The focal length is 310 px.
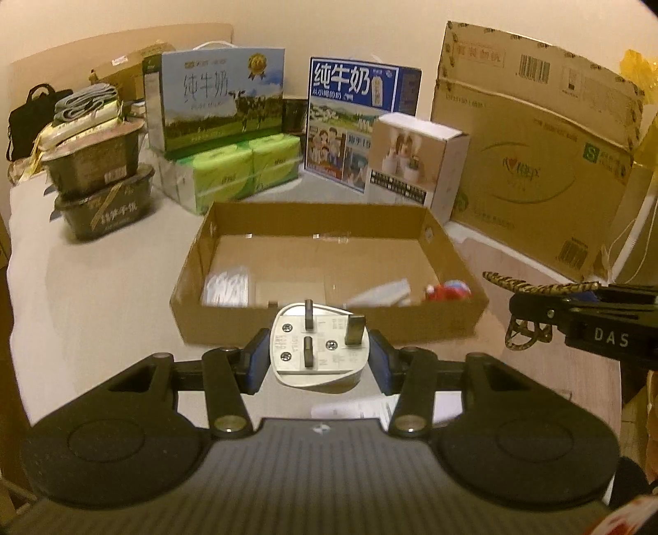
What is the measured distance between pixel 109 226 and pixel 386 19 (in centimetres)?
123.5

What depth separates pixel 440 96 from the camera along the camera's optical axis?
1.596ft

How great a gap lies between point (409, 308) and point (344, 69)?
1.625ft

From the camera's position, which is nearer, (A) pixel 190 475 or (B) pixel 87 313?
(A) pixel 190 475

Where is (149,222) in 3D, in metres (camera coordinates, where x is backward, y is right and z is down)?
(-0.501, -0.317, -0.071)

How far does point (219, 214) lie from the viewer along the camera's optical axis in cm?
44.6

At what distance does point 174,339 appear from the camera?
308 millimetres

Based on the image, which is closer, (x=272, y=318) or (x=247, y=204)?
(x=272, y=318)

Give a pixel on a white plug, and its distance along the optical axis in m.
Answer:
(317,350), 0.138 m

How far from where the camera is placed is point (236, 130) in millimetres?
564

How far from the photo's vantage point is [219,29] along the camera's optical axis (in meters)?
1.37

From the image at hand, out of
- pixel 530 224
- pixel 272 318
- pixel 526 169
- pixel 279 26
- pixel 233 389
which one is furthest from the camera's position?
pixel 279 26

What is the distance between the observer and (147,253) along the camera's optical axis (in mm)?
428

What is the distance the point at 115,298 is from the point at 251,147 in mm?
376

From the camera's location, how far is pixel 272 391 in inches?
10.82

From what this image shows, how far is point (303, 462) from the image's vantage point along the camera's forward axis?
4.9cm

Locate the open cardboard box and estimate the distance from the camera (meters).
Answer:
(230, 325), 0.288 meters

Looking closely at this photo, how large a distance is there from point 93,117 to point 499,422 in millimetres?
1237

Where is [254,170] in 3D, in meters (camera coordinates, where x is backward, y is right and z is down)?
(-0.571, -0.130, -0.175)
